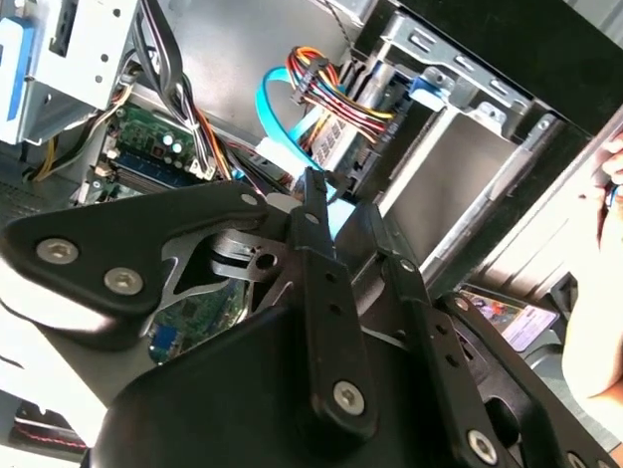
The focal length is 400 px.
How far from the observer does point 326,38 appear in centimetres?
32.4

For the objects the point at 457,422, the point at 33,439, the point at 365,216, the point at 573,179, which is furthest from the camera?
the point at 573,179

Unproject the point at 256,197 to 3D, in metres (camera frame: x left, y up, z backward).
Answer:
(0.016, 0.011, -0.115)

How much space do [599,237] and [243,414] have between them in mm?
473

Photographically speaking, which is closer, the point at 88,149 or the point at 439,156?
the point at 439,156

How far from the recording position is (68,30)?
6.59 inches

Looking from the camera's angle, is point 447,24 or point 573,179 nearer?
point 447,24

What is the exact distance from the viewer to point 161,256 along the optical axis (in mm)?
80

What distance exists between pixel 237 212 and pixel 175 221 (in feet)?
0.062

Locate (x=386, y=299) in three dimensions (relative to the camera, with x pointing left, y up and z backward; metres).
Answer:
(-0.022, -0.019, -0.114)

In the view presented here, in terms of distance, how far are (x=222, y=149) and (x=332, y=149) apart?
10.4 centimetres

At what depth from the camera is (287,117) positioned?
0.351 metres

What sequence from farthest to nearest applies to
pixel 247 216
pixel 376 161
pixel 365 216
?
pixel 376 161
pixel 365 216
pixel 247 216

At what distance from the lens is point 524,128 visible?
0.198m

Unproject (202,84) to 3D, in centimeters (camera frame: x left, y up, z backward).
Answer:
(9.3, 12.8, -33.4)

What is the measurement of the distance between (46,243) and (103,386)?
0.090 feet

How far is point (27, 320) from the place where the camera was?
0.215 ft

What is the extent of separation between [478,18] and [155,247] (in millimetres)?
163

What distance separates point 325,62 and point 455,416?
6.72 inches

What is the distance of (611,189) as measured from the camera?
15.39 inches

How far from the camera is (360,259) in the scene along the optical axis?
13.4 centimetres

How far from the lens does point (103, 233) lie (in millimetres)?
77
